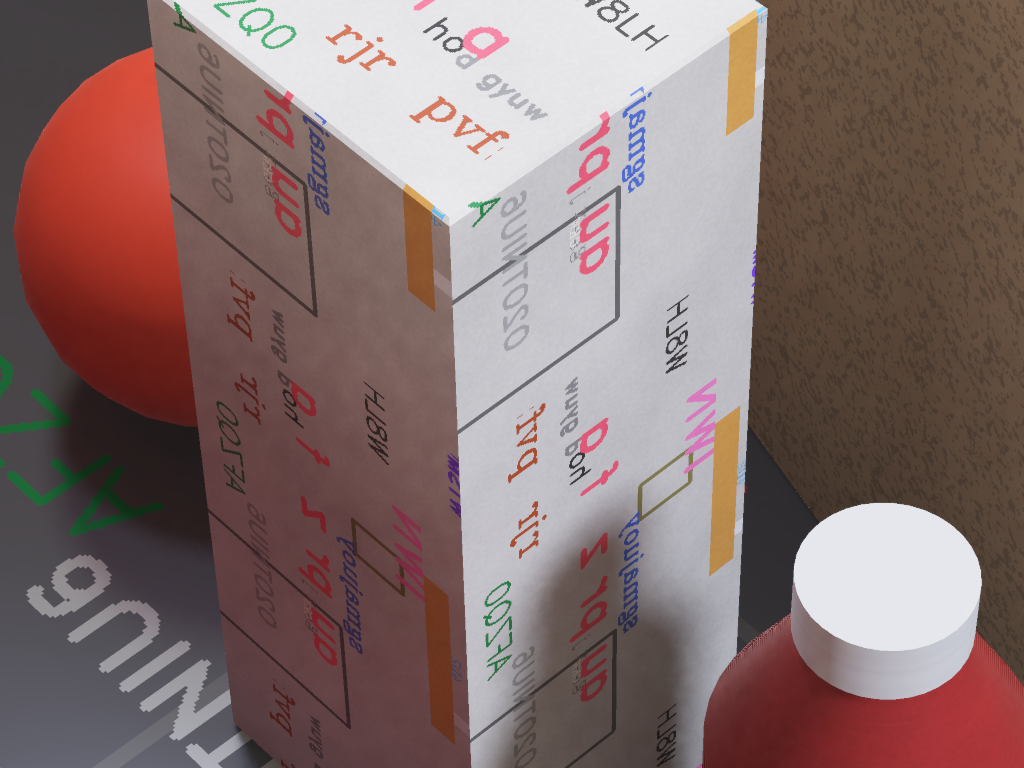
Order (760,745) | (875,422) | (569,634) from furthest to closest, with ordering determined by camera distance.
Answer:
1. (875,422)
2. (569,634)
3. (760,745)

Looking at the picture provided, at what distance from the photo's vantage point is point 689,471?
27.29 inches

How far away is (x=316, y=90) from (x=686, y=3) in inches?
2.43

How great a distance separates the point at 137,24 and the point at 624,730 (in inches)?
10.17

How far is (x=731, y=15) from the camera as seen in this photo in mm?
618

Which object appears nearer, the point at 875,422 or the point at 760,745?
the point at 760,745

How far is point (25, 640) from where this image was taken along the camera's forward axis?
796 mm

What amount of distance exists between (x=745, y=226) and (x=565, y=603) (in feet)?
0.261

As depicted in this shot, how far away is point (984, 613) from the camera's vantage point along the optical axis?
2.450 feet

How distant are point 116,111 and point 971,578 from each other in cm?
24.8

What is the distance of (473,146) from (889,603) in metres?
0.099

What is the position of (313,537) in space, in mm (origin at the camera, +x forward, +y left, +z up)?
(697, 36, -28)

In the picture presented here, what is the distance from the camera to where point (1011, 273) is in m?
0.679

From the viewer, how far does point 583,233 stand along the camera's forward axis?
61.9cm

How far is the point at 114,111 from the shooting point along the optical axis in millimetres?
790

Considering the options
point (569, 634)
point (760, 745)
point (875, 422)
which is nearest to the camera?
point (760, 745)

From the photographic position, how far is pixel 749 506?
2.676 feet

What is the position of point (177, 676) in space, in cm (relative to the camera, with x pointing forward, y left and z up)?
(78.9, 6.8, -6.0)

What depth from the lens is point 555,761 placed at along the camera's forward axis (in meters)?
0.722

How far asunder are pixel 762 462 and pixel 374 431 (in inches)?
7.42

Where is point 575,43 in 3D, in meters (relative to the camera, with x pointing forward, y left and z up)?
(0.614, -0.010, 0.054)

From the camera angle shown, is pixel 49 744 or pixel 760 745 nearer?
pixel 760 745
